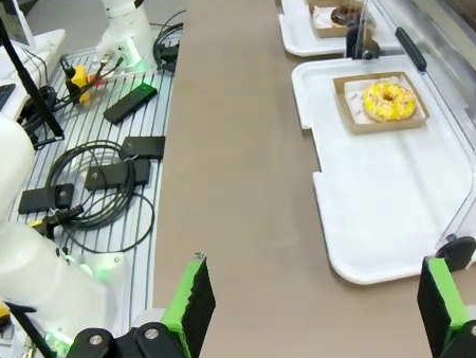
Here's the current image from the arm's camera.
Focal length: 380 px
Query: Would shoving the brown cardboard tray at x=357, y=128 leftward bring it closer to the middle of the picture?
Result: Yes.
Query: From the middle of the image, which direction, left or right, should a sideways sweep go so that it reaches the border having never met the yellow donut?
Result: Left.
